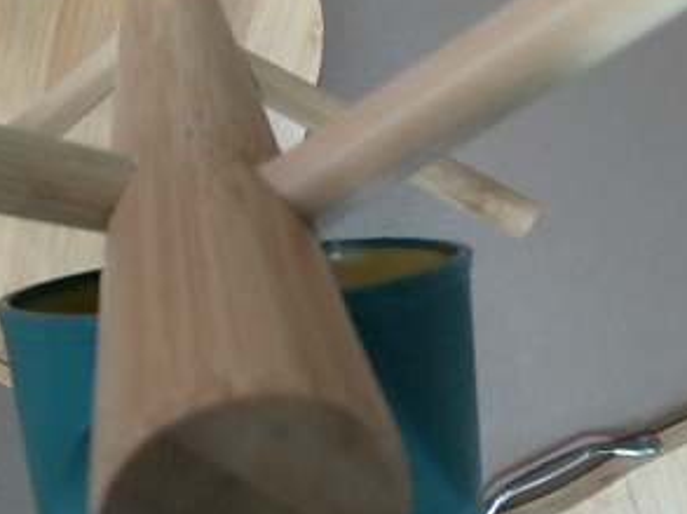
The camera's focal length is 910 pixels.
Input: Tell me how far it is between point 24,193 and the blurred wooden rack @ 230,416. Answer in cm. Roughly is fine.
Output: ~5 cm
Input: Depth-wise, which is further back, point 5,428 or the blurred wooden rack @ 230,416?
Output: point 5,428
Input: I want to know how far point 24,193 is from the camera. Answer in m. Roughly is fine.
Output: ~0.10 m
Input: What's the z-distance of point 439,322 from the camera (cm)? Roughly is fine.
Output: ~11 cm
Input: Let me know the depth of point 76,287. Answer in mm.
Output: ~143 mm
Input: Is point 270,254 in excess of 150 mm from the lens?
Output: no
